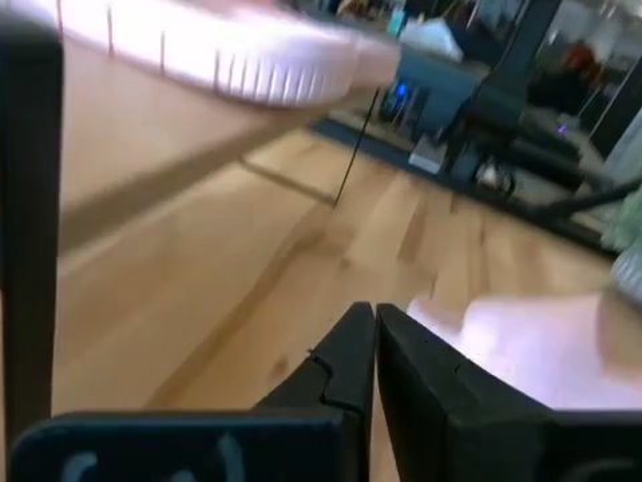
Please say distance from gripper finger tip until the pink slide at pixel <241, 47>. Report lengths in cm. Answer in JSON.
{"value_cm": 11.7}
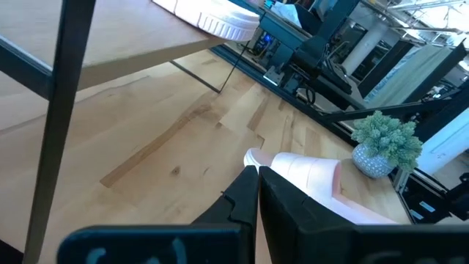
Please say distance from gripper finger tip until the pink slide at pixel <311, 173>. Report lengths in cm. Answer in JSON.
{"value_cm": 16.5}
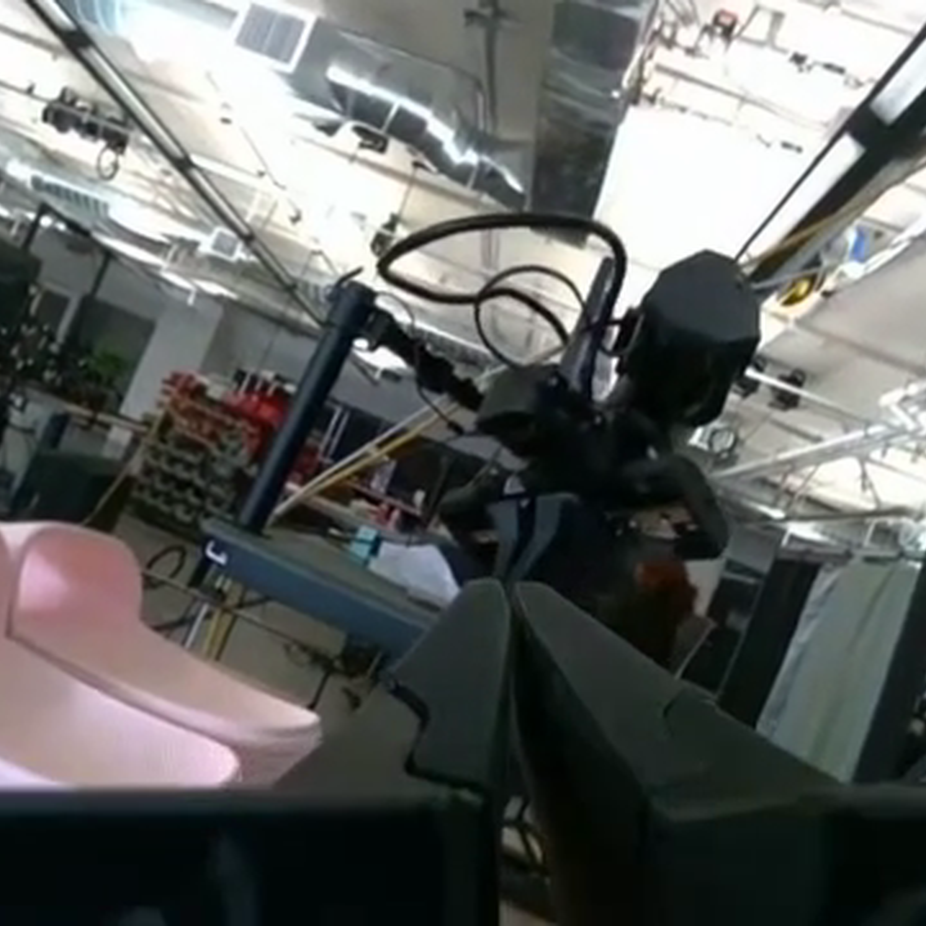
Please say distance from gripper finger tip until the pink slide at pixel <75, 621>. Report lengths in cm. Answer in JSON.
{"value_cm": 29.7}
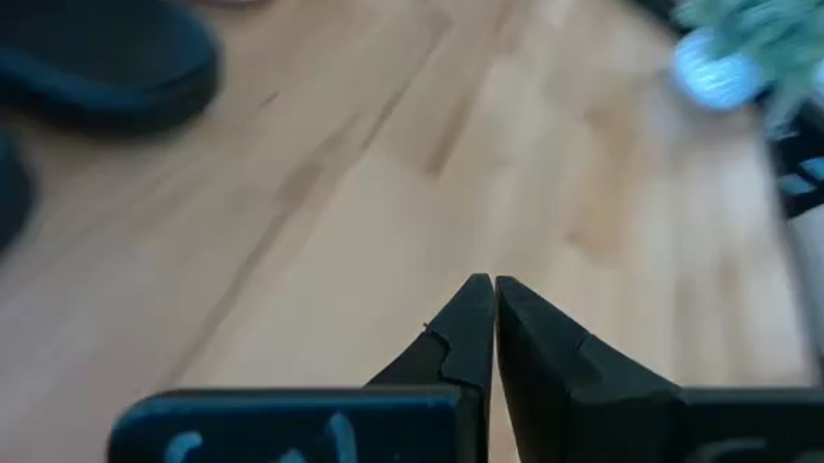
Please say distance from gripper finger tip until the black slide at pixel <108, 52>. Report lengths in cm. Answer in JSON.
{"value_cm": 18.8}
